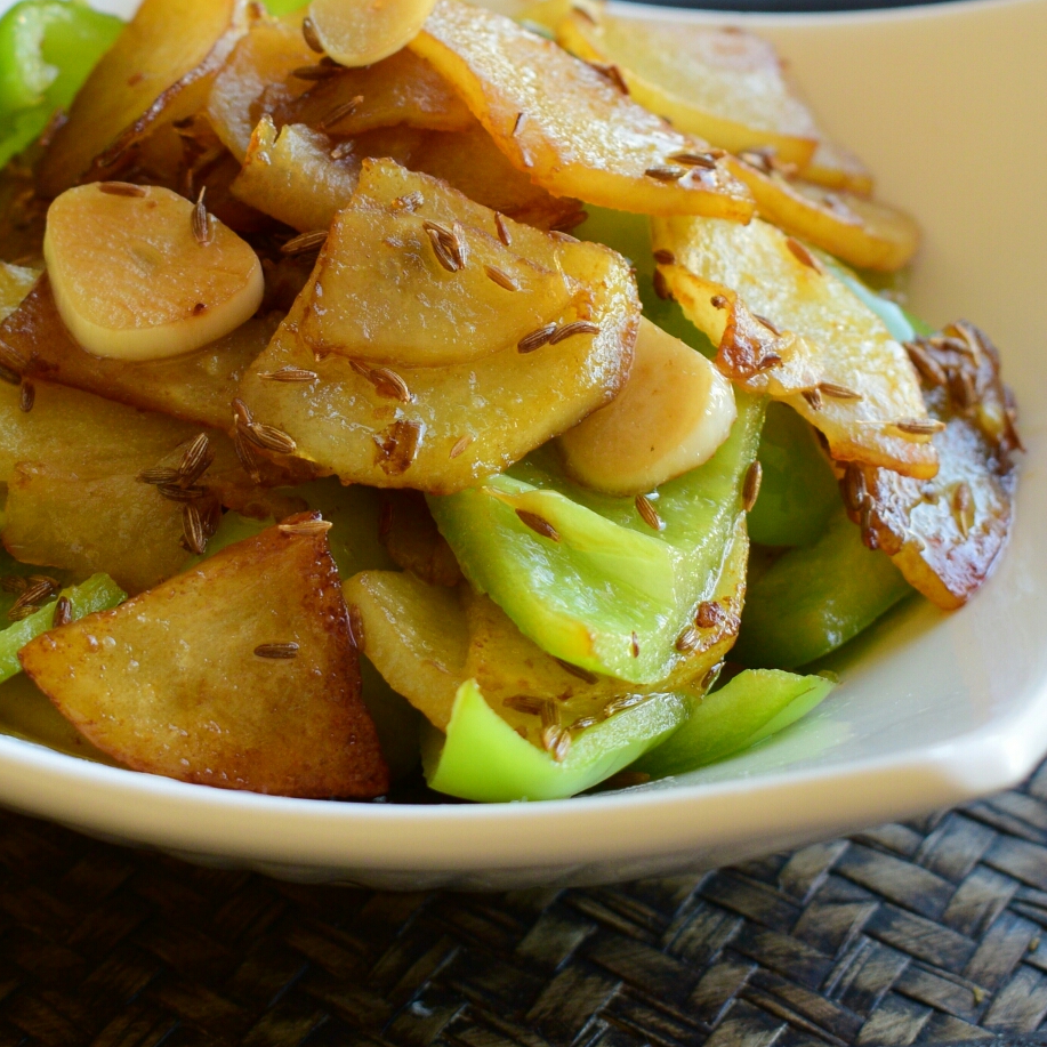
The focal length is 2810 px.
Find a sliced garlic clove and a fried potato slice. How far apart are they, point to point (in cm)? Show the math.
Sliced garlic clove: at (145, 271), depth ≈ 28.5 cm
Fried potato slice: at (456, 394), depth ≈ 27.5 cm
Offset across the image ≈ 3.3 cm
Depth offset = 28.5 - 27.5 = 1.0 cm
Distance = √(offset across the image² + depth offset²) = √(3.3² + 1.0²) = 3.4 cm
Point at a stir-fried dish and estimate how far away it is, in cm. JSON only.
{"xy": [370, 391], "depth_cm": 27.5}
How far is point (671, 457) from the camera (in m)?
0.275
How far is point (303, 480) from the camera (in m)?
0.273
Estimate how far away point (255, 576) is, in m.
0.266
